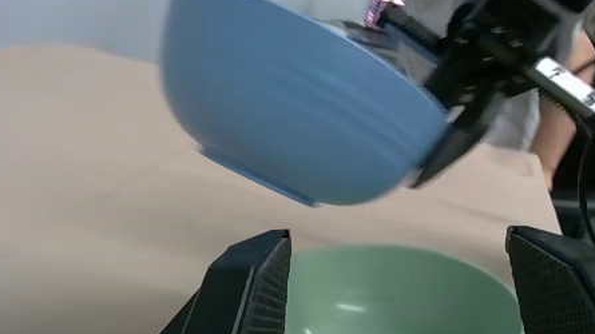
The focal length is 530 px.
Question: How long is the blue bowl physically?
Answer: I'd put the blue bowl at 11.1 centimetres.

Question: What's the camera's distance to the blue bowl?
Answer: Roughly 18.7 centimetres.

